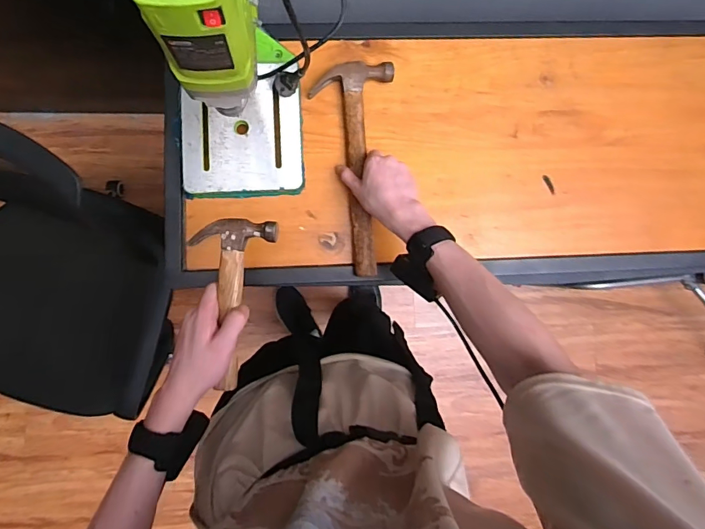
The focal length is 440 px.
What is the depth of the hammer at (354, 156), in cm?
64.9
